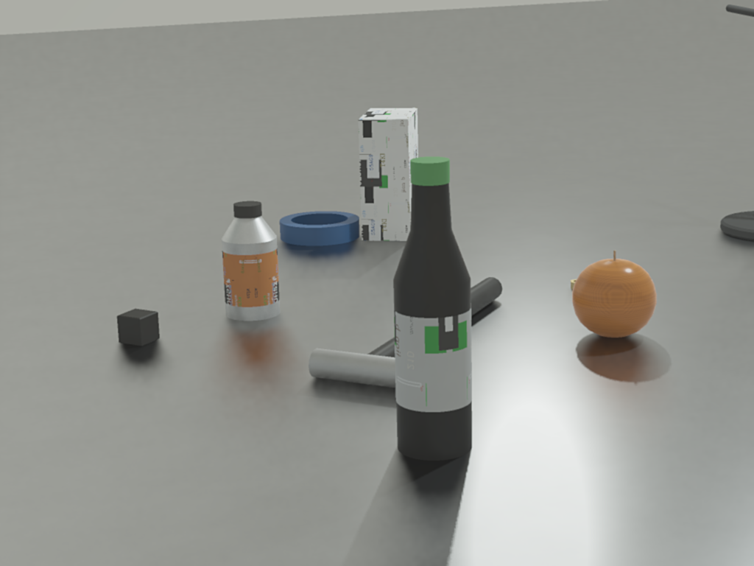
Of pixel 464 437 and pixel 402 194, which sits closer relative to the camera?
pixel 464 437

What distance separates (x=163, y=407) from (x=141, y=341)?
18.9 centimetres

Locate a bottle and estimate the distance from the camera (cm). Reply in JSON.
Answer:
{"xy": [250, 265], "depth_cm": 146.4}

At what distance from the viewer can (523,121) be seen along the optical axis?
2.857 meters

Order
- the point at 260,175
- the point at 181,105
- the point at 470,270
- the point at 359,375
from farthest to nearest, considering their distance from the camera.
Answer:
1. the point at 181,105
2. the point at 260,175
3. the point at 470,270
4. the point at 359,375

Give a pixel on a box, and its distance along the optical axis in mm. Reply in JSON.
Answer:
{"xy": [386, 172], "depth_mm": 1803}

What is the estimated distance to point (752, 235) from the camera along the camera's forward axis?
1.771 metres

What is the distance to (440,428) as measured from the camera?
107.8cm

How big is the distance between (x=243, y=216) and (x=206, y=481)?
1.526 ft

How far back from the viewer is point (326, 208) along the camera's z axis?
6.701 feet

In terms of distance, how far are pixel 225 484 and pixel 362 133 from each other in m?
0.826

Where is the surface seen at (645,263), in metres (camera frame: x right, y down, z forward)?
(0.322, -0.023, 1.674)

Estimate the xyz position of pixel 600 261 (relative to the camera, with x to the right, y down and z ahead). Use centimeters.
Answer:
(22.1, -2.1, 137.9)

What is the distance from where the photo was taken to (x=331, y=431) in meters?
1.153

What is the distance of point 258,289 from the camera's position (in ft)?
4.830

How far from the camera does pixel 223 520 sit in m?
0.986

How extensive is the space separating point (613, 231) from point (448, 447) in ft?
2.716

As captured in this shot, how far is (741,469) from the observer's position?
105.0 centimetres

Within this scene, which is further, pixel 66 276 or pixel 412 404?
pixel 66 276
